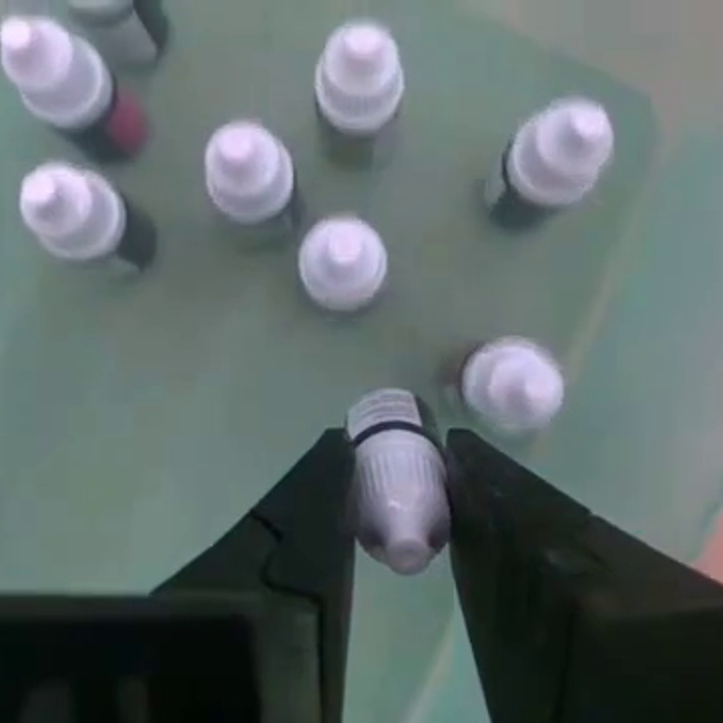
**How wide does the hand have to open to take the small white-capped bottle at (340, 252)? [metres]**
0.017 m

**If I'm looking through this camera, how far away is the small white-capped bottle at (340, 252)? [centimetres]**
12.4 cm

